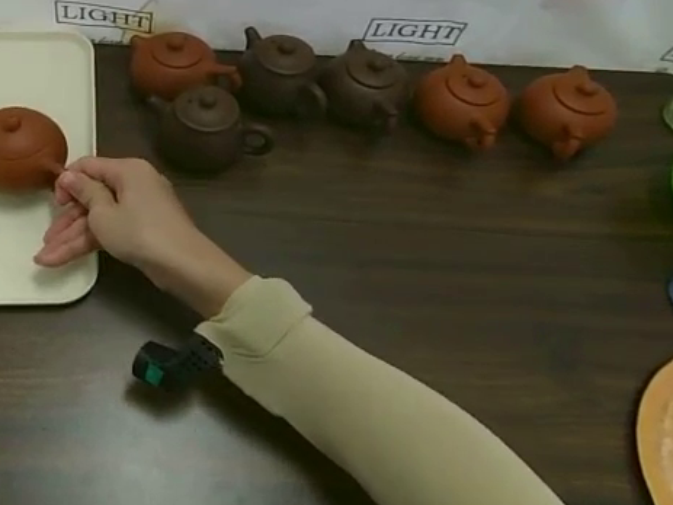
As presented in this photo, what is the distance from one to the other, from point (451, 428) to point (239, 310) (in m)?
0.127

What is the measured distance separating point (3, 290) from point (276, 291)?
21.0 centimetres

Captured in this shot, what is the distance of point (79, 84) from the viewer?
1.980 feet

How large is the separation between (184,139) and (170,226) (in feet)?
0.465

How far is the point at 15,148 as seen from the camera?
0.489 metres

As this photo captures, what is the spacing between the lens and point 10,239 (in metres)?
0.522

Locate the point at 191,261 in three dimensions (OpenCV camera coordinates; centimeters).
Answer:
(-8.9, 0.8, 45.1)

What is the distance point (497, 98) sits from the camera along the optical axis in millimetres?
650

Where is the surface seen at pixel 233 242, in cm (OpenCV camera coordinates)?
(-8.2, -0.8, 58.4)

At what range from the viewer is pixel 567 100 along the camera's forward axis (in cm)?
66.8

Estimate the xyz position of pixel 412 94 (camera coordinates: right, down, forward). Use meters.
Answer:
(0.067, -0.155, 0.662)

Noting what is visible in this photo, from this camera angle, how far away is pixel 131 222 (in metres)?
0.450

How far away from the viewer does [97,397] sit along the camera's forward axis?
0.493 metres

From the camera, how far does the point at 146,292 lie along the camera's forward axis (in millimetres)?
544

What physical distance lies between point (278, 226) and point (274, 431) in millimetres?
180

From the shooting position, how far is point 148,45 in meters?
0.585
